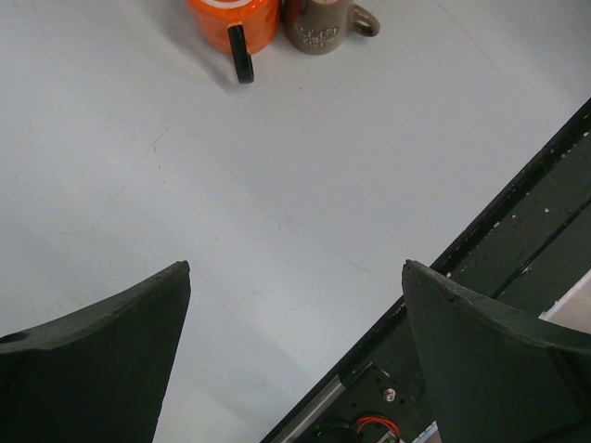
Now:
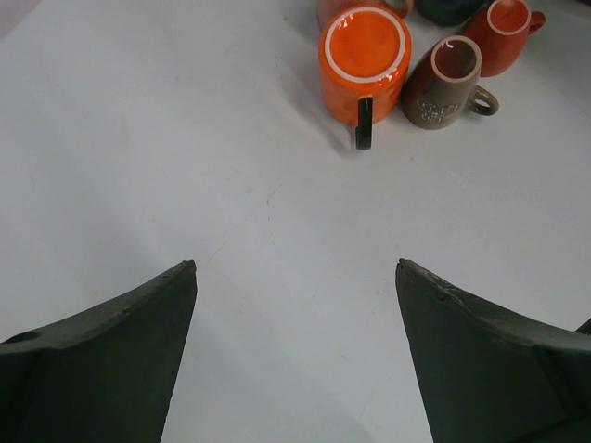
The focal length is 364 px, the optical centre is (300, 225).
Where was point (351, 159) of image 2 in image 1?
[237, 93]
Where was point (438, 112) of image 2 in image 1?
[318, 37]
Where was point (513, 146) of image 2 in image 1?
[398, 67]
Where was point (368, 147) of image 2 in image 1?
[251, 80]
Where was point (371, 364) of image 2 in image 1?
[282, 295]
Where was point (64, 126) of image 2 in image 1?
out of view
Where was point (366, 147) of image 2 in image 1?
[248, 80]
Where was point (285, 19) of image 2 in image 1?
out of view
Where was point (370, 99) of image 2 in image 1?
[241, 27]
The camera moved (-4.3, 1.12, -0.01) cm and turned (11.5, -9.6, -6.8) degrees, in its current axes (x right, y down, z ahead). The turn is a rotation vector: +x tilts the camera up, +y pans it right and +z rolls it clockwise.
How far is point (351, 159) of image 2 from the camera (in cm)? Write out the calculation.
Match in image 1: (237, 93)
Lens distortion: small
Corrected for the turn = (237, 93) rotated by (-11.5, 9.6, 6.8) degrees = (311, 169)
Parallax in x = 311 − 351 = -40 px
Pixels from centre = 311 − 300 = 11 px
Depth = (focal length × move right − pixels from centre × move ahead) ÷ parallax = (364 × (-4.3) − 11 × (-0.01)) ÷ (-40) = (-1565.2 − (-0.11)) ÷ (-40) = -1565.09 ÷ (-40) = 39.1 cm
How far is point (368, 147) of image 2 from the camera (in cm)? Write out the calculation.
Match in image 1: (251, 80)
Lens distortion: small
Corrected for the turn = (251, 80) rotated by (-11.5, 9.6, 6.8) degrees = (326, 159)
Parallax in x = 326 − 368 = -42 px
Pixels from centre = 326 − 300 = 26 px
Depth = (focal length × move right − pixels from centre × move ahead) ÷ parallax = (364 × (-4.3) − 26 × (-0.01)) ÷ (-42) = (-1565.2 − (-0.26)) ÷ (-42) = -1564.94 ÷ (-42) = 37.3 cm
